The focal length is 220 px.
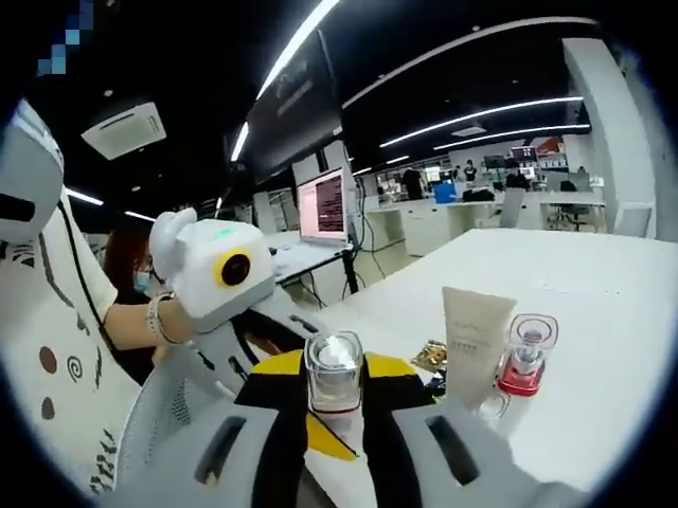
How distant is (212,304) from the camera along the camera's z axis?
0.129 meters

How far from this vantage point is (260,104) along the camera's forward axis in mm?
725

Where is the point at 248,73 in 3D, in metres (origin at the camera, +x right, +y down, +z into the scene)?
(-0.935, -1.941, 1.676)

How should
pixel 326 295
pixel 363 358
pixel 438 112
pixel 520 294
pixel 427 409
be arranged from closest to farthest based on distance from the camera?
pixel 427 409 < pixel 363 358 < pixel 520 294 < pixel 326 295 < pixel 438 112

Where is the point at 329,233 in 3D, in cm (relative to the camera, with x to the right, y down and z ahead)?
(-1.9, -6.9, 72.7)

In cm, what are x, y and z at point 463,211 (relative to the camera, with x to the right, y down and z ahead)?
(161.4, -55.0, 247.4)

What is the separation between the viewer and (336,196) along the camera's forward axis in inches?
26.32

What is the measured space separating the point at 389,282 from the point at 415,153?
5194 millimetres

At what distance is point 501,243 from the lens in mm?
709

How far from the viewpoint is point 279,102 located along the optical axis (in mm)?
617

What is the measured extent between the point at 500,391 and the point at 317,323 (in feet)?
0.510

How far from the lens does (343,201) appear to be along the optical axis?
2.100ft

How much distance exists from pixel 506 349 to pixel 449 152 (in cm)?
613.6

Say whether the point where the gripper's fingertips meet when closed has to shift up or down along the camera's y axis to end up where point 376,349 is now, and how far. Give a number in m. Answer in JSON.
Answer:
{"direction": "down", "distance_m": 0.120}

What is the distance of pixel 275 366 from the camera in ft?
0.295

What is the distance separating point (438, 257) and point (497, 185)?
4.942 meters

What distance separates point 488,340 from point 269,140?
0.849 meters

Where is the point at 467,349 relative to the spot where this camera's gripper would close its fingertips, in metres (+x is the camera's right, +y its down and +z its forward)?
(0.091, 0.019, 0.013)

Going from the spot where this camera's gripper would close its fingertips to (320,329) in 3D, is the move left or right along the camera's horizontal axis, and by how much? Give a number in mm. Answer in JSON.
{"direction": "left", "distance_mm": 23}

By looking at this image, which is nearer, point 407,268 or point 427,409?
point 427,409

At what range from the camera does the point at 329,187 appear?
0.693 m

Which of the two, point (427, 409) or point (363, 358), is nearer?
point (427, 409)

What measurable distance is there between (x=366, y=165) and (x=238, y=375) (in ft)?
17.623

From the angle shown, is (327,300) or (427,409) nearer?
(427,409)

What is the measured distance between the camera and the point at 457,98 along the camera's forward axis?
2.983 meters

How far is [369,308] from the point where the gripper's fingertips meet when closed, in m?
0.430

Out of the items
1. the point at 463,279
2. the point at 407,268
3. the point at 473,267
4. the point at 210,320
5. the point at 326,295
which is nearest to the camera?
the point at 210,320
